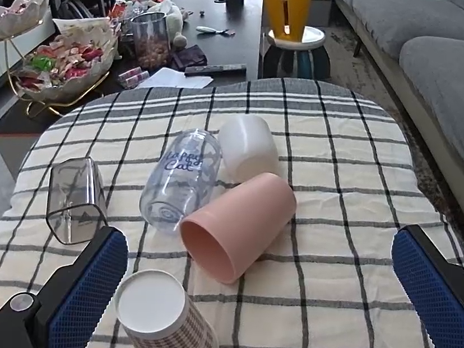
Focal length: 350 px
**A scan reads the image's pixels row by row starting from the bottom. Which does it reach first, the houndstooth paper cup at pixel (167, 332) or the pink cup at pixel (240, 225)?**
the houndstooth paper cup

**To drag the houndstooth paper cup at pixel (167, 332) away from the white cup at pixel (248, 146), should I pull it leftward in the picture?**
yes

**If a tool must reach the white cup at pixel (248, 146) from the side facing the houndstooth paper cup at pixel (167, 332), is that right or left, from the camera's view?**
left

**For someone standing opposite the camera and facing it, is the pink cup at pixel (240, 225) to their left or right of the smoky square cup at pixel (75, 199)?**
left

**Which side, right or left, should the arm veer to deliberately nudge the smoky square cup at pixel (75, 199)?**
left

**Is it correct to say that the houndstooth paper cup at pixel (167, 332) sits nearer to the camera than the pink cup at pixel (240, 225)?**
yes

